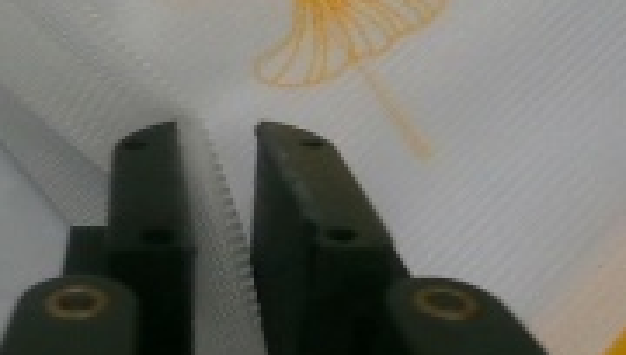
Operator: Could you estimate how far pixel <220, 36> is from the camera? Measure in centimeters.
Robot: Pixel <220, 36> lies at roughly 12.5 centimeters from the camera.
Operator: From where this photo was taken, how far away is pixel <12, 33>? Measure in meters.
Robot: The z-distance from the camera to pixel <12, 33> is 0.108 meters.
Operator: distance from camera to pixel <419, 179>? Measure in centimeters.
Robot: In camera coordinates, pixel <419, 179> has a depth of 12.6 centimeters.
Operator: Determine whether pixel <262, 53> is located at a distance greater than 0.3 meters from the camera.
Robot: nope
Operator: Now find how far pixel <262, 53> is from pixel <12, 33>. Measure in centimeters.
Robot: The estimated distance from pixel <262, 53> to pixel <12, 33> is 4.0 centimeters.
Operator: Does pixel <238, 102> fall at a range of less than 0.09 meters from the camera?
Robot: nope
